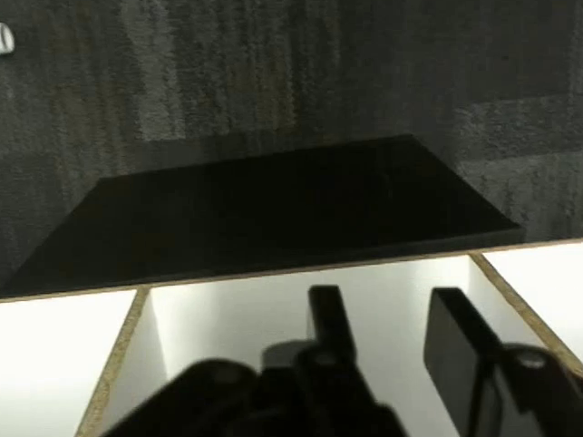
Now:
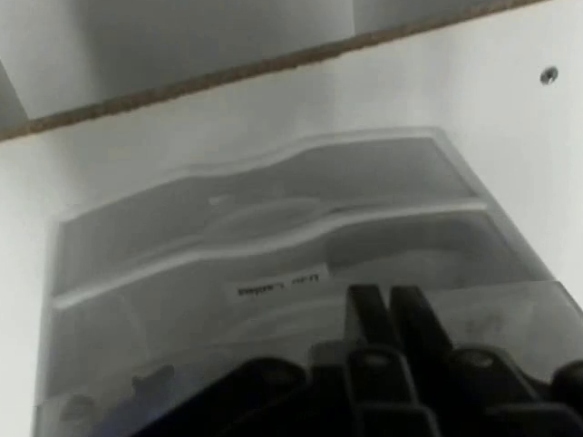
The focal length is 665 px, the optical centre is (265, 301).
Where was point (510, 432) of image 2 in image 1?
on the gripper
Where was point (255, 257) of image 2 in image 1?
out of view
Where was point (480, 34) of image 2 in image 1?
out of view
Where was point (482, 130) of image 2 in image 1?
out of view
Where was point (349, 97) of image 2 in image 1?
out of view
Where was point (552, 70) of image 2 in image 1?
out of view
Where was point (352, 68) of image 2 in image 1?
out of view
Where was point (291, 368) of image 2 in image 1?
on the gripper
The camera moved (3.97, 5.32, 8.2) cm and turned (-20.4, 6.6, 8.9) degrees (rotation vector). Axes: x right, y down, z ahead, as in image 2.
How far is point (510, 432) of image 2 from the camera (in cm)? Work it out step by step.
Match in image 1: it moves with the camera, so can't triangulate
Estimated depth ≈ 9.9 cm
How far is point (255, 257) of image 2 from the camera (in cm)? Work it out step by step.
Match in image 1: out of view, so can't triangulate
Estimated depth ≈ 22.3 cm
